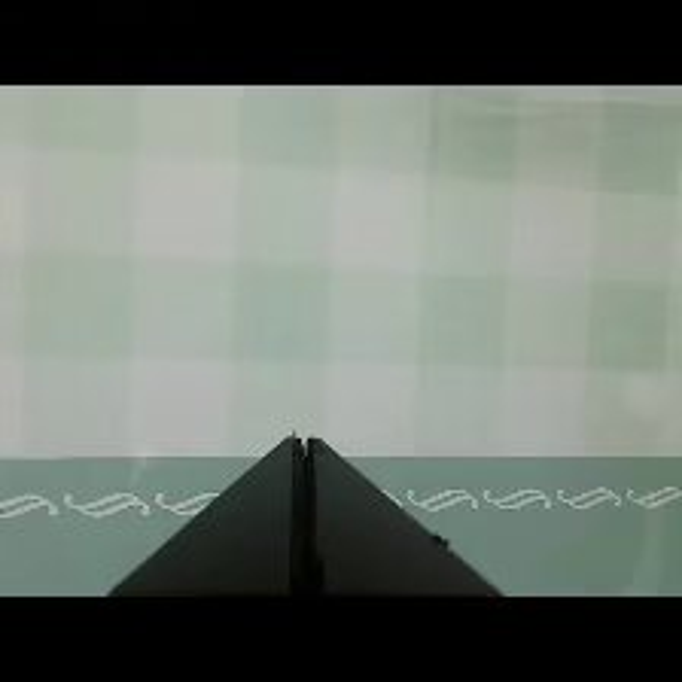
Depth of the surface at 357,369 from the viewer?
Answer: 11.9 in.
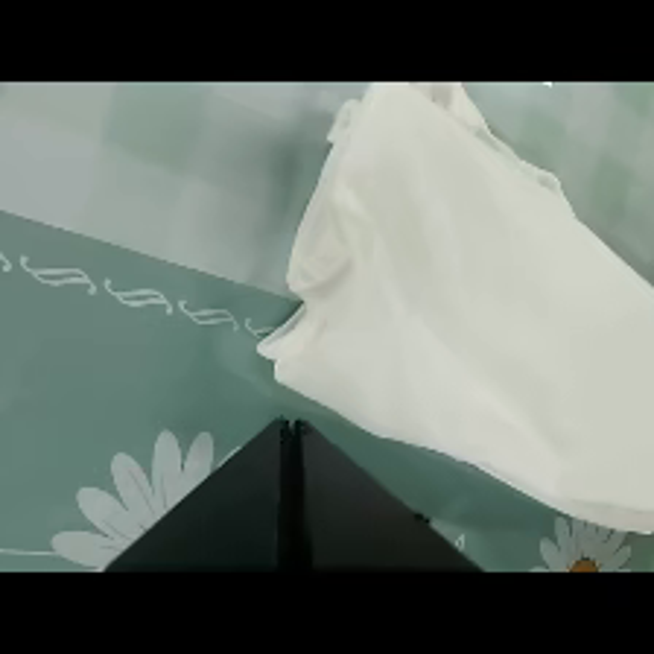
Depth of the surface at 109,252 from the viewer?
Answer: 11.6 in.
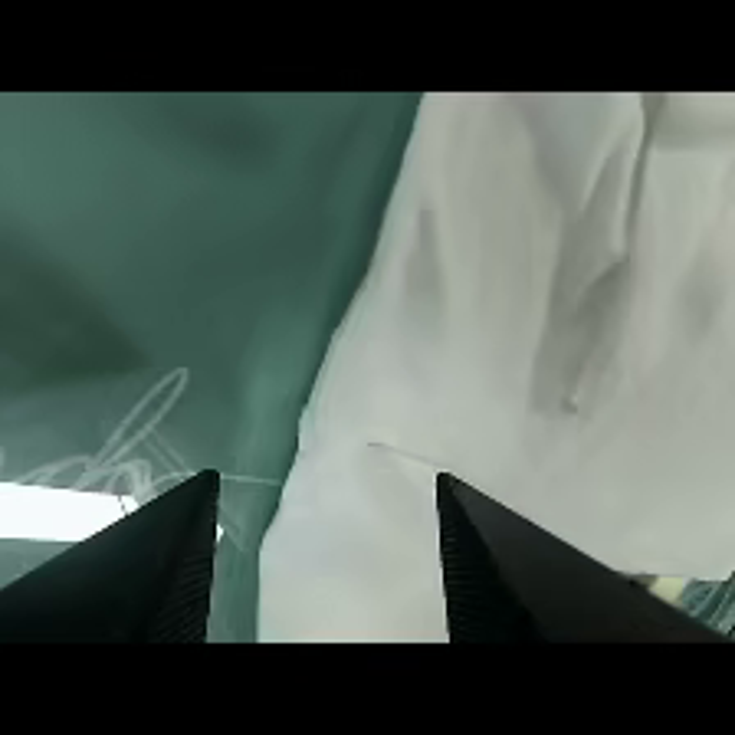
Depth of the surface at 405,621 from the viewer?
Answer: 12.5 in.
